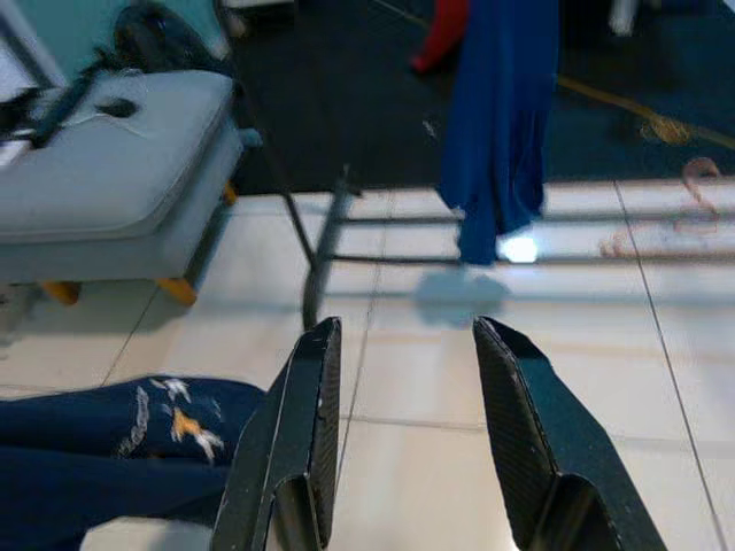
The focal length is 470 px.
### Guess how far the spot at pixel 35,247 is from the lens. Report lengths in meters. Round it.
0.87 m

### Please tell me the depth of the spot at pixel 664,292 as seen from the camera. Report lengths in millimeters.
908 mm

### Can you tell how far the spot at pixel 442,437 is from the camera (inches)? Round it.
31 in

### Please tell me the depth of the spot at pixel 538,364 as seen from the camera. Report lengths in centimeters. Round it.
9 cm

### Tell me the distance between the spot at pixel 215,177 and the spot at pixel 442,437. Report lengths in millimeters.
738 mm

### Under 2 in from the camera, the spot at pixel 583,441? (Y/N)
N

